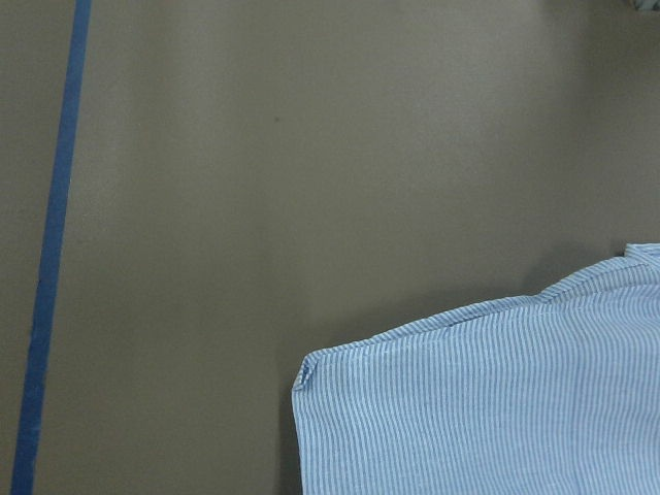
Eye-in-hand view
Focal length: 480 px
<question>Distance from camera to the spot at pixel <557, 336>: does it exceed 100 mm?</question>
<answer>yes</answer>
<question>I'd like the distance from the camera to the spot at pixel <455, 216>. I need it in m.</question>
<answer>0.276 m</answer>
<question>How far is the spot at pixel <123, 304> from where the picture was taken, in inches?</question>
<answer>9.7 in</answer>
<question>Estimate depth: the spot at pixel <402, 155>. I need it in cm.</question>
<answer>28.6 cm</answer>
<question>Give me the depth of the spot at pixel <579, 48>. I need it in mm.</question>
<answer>321 mm</answer>
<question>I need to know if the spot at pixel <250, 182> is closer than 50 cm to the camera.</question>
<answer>yes</answer>
